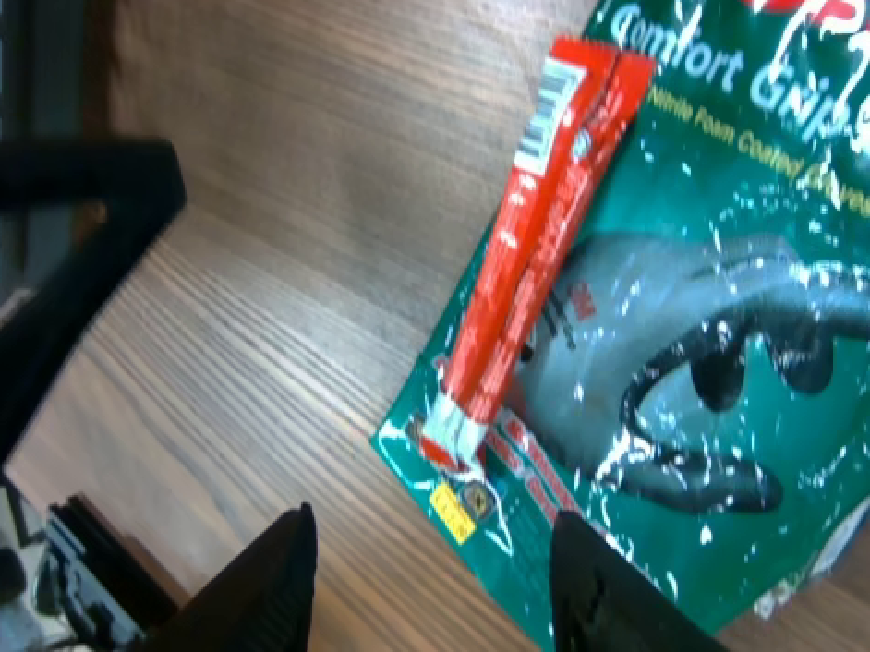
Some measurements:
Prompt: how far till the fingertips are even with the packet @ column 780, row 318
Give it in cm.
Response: 5.7 cm

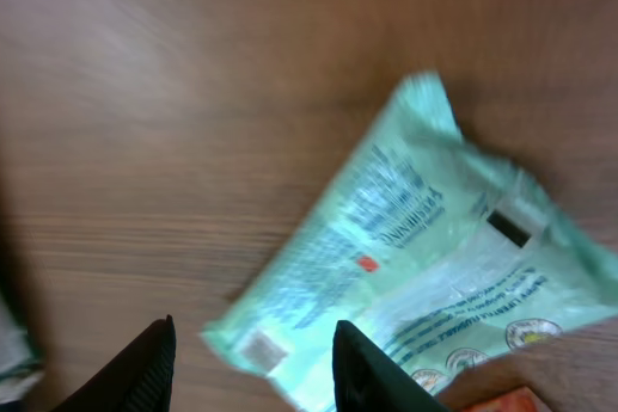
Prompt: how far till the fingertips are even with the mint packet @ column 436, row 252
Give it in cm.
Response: 1.5 cm

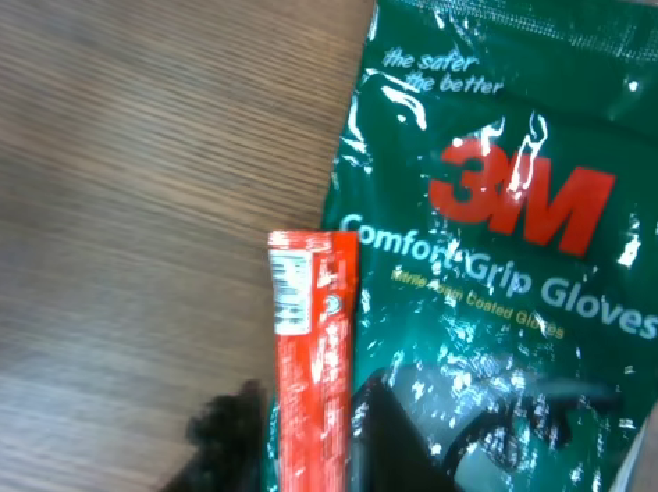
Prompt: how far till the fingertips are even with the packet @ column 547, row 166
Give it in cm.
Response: 8.7 cm

